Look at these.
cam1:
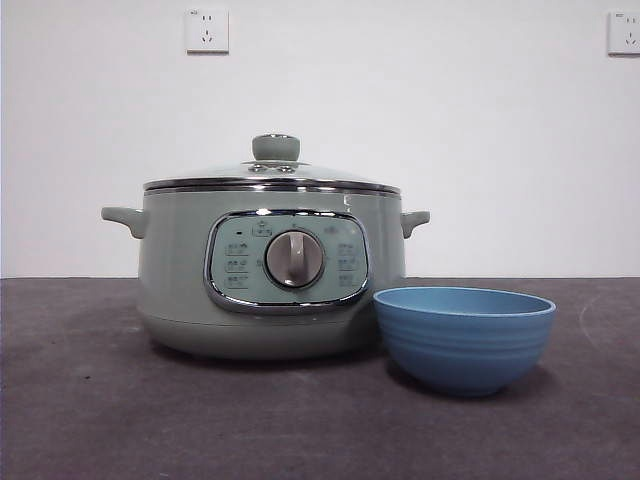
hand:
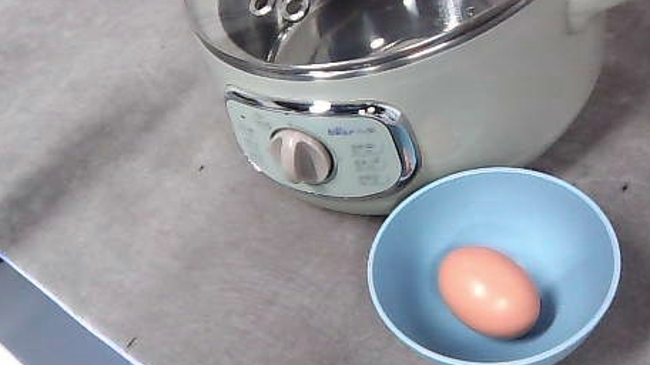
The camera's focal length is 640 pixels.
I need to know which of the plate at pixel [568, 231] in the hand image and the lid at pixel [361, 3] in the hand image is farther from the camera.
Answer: The lid.
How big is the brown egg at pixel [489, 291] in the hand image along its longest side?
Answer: 59 millimeters.
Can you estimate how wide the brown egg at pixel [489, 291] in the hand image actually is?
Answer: 41 millimeters.
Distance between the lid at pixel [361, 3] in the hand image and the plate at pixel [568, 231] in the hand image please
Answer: 229 millimeters.
